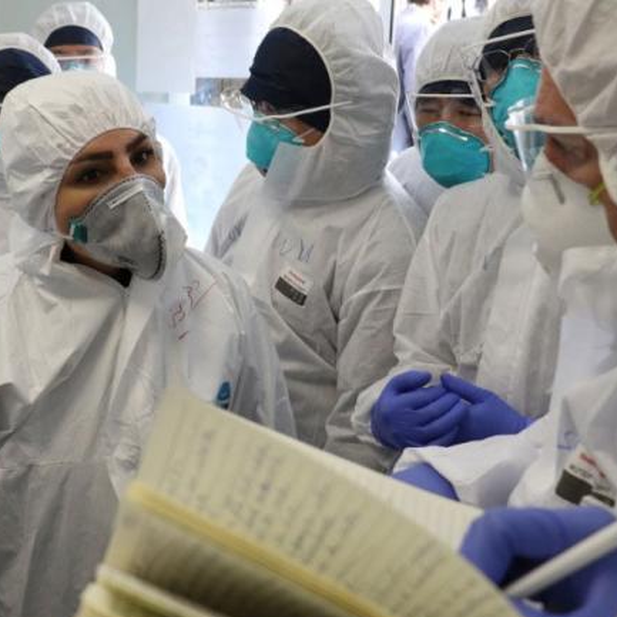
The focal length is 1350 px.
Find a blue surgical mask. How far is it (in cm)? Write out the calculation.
Pixel: (515, 94)
Endpoints: (500, 137), (529, 59)
Size in pixels = √((529 - 500)² + (137 - 59)²) = 83 px
Actual size ≈ 10.3 cm
Depth = focal length × actual size / size in pixels = 1350 × 10.3 / 83 = 167.5 cm
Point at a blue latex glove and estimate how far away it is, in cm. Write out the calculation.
Pixel: (415, 413)
Endpoints: (371, 412), (465, 413)
Size in pixels = √((465 - 371)² + (413 - 412)²) = 94 px
Actual size ≈ 10.9 cm
Depth = focal length × actual size / size in pixels = 1350 × 10.9 / 94 = 156.5 cm
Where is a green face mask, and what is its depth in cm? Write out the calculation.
Pixel: (452, 154)
Endpoints: (421, 137), (486, 173)
Size in pixels = √((486 - 421)² + (173 - 137)²) = 74 px
Actual size ≈ 10.3 cm
Depth = focal length × actual size / size in pixels = 1350 × 10.3 / 74 = 187.9 cm
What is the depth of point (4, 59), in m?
2.436
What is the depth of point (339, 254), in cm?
183.4
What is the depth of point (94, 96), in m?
1.640
